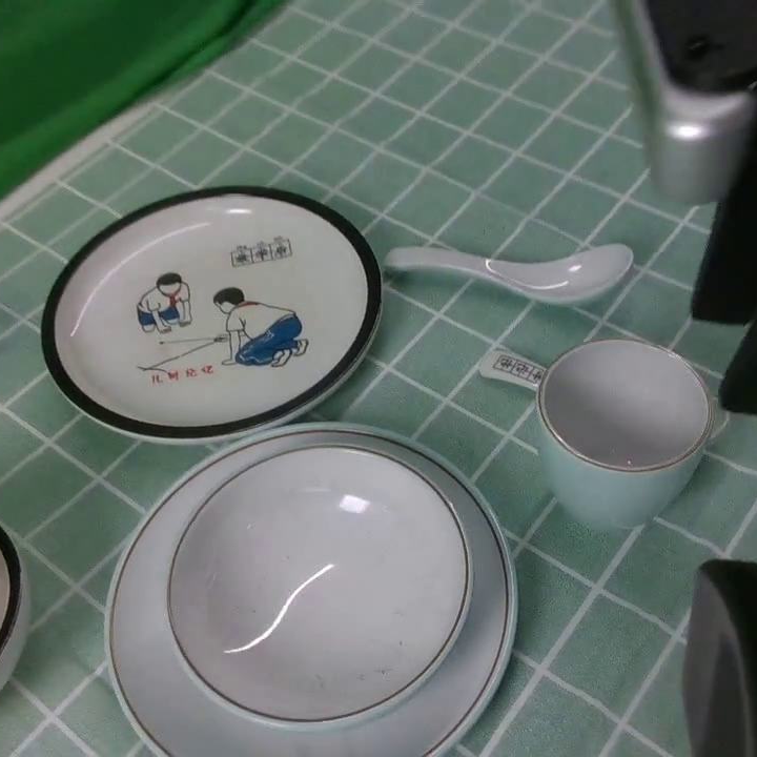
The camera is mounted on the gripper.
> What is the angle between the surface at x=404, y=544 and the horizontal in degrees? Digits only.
43
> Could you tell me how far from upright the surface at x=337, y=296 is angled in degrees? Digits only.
68
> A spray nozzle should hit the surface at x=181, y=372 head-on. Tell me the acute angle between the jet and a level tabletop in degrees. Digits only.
89
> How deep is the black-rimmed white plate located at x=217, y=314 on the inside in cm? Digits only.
1.8
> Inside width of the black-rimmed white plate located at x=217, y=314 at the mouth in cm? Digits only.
17.6
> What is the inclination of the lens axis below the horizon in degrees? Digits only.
52
